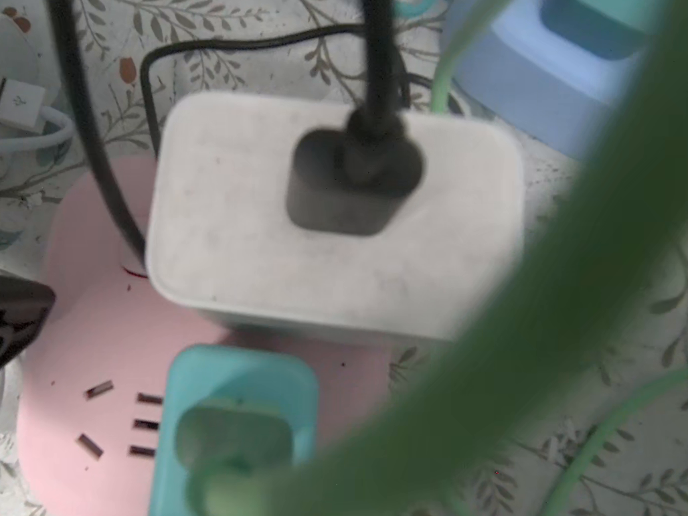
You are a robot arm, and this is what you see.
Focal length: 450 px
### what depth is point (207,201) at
about 6.5 cm

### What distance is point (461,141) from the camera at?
about 7.3 cm

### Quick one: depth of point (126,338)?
about 11.1 cm

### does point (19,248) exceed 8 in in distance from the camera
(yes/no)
no

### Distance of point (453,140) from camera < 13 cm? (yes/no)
yes

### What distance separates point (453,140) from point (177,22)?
about 13.4 cm

